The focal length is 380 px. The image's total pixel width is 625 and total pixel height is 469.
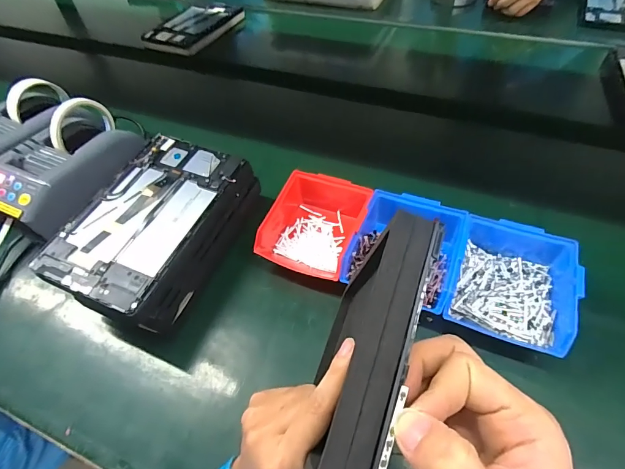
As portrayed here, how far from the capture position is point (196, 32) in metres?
0.91

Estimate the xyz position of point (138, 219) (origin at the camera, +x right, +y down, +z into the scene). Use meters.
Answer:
(-0.211, -0.019, 0.450)

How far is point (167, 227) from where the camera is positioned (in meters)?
0.44

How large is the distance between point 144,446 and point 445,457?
1.200 ft

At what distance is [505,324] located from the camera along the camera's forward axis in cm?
42.5

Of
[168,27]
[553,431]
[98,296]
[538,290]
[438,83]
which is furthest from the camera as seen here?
[438,83]

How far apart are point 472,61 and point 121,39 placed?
122.0 cm

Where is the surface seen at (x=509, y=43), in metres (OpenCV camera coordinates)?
(0.526, -0.510, 1.003)

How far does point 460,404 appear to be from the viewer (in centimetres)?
18.1

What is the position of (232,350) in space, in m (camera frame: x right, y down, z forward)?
(-0.097, 0.141, 0.457)

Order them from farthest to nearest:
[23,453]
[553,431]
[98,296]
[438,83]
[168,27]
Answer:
[438,83] > [168,27] > [23,453] > [98,296] > [553,431]

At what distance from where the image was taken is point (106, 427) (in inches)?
16.06

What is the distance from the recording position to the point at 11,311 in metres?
0.50

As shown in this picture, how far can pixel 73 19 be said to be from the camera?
1.30 meters

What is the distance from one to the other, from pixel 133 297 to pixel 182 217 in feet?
0.36

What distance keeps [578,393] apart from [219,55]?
4.861 ft

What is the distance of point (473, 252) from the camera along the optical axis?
485 mm

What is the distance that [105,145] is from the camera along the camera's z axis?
1.620 ft

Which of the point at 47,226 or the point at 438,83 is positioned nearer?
the point at 47,226

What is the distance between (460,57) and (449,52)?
0.04m

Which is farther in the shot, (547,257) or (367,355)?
(547,257)

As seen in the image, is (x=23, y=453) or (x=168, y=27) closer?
(x=23, y=453)

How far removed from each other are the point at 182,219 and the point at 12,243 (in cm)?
28.6
